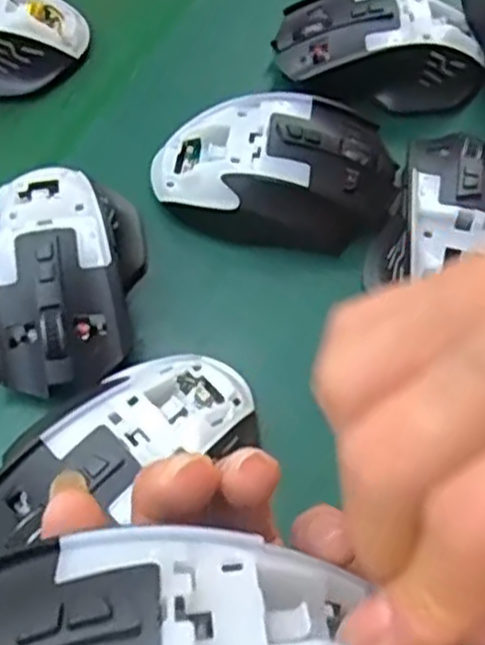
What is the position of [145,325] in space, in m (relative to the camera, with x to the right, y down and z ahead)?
(-0.044, 0.001, 0.351)

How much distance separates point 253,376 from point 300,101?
135mm

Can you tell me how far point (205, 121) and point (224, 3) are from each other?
136mm

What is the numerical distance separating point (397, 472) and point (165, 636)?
0.049 m

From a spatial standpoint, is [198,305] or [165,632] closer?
[165,632]

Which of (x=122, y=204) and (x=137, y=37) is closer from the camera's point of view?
(x=122, y=204)

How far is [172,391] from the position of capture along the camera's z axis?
306 mm

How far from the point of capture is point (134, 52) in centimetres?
44.4

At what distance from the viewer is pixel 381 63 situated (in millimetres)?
389

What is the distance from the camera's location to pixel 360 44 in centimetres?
38.1

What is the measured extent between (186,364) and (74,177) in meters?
0.103

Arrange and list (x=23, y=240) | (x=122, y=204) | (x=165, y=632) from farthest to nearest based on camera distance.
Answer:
(x=122, y=204) → (x=23, y=240) → (x=165, y=632)

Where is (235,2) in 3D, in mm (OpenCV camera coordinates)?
(-4, -197, 463)

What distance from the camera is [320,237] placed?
1.152 ft

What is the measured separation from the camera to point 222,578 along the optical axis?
0.152 metres

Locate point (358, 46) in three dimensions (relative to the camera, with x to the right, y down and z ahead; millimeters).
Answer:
(59, -141, 381)

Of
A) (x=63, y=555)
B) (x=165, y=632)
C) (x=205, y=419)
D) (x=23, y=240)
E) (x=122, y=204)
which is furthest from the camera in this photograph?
(x=122, y=204)

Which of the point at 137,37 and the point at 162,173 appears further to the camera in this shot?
the point at 137,37

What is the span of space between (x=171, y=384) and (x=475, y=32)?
26.2 centimetres

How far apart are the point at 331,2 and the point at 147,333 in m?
0.207

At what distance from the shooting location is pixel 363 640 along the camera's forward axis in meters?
0.151

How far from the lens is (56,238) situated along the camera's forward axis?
0.324 m

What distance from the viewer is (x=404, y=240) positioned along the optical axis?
0.330 metres
